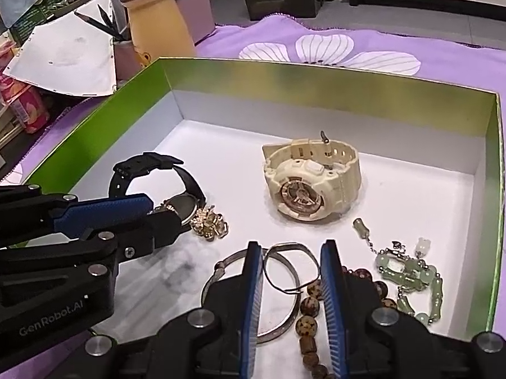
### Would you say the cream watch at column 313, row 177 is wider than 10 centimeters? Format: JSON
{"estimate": false}

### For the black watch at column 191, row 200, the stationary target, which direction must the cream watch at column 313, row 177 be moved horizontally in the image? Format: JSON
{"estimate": "left"}

